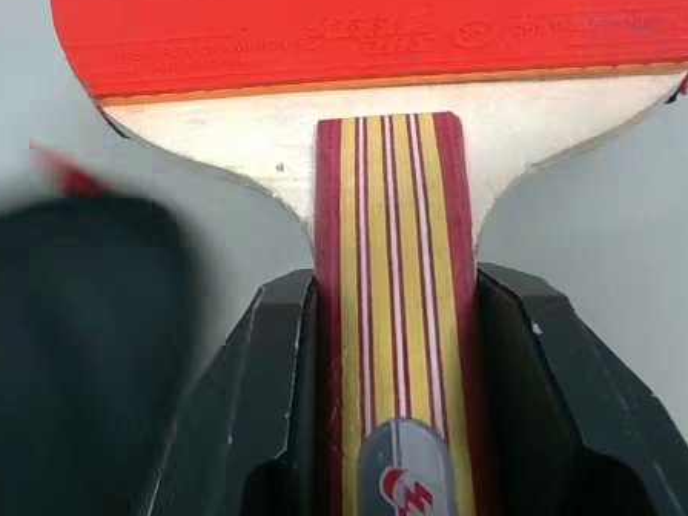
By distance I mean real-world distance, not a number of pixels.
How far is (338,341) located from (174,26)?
2.88 inches

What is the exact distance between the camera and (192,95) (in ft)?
0.369

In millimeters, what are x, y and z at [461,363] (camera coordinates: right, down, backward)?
(16, 14, -83)

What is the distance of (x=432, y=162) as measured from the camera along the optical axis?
9.9cm

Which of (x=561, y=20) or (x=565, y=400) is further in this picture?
(x=561, y=20)

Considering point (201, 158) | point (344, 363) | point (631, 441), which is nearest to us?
point (631, 441)

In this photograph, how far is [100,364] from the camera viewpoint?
0.675ft

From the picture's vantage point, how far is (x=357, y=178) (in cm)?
9.7

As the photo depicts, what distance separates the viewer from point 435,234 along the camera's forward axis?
92 millimetres

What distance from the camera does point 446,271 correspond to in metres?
0.089

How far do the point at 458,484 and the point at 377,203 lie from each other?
1.63 inches

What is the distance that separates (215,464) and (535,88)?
8.5 cm

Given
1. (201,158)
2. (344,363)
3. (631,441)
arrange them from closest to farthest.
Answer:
(631,441)
(344,363)
(201,158)

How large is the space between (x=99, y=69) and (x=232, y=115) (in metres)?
0.030

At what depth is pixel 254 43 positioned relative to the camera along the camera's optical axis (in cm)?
11.4

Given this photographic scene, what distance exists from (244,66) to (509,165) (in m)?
0.052

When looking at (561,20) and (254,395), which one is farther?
(561,20)

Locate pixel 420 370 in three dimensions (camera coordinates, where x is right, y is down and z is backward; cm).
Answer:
(1.0, 1.5, -8.2)

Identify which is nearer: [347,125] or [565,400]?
[565,400]

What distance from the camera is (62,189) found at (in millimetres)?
250

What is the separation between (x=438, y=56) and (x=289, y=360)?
0.069 m

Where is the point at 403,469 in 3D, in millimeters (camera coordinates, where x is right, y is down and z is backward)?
(7, 26, -76)

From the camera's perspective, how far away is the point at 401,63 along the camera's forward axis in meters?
0.111
